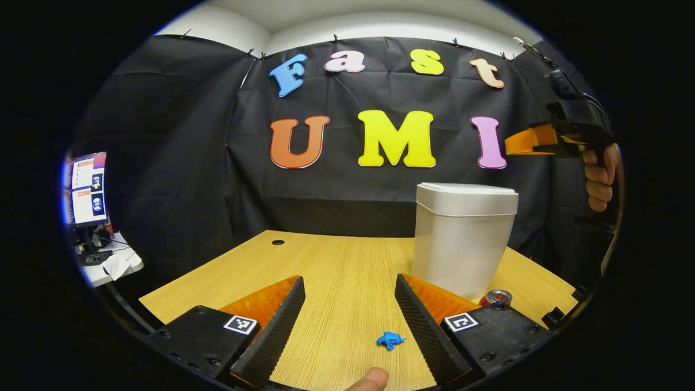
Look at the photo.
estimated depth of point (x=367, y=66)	0.782 metres
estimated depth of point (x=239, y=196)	0.830 metres
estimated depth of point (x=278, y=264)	0.501 metres
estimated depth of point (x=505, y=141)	0.638 metres
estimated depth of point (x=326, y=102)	0.804 metres
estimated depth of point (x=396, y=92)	0.771 metres
